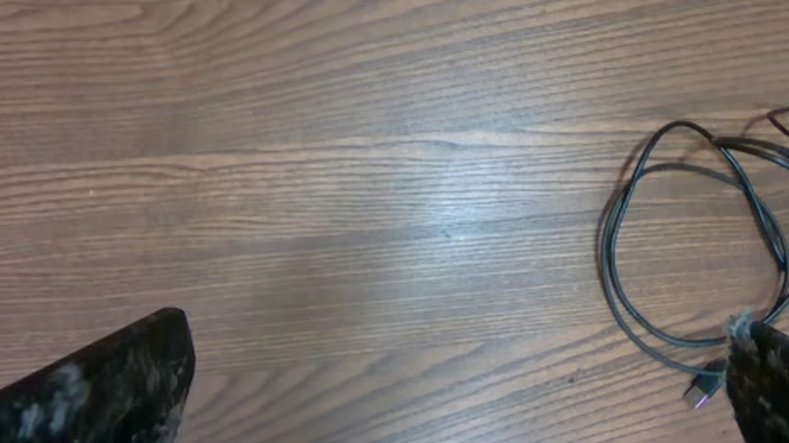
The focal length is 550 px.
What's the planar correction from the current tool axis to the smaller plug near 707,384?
18.8 cm right; 28.5 cm down
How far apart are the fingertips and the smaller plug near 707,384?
41.5 cm
